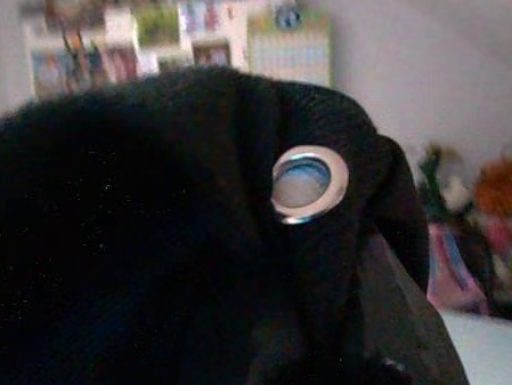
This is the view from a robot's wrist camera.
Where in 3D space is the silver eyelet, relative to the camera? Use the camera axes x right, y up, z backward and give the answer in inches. 0.3, 0.1, -2.9
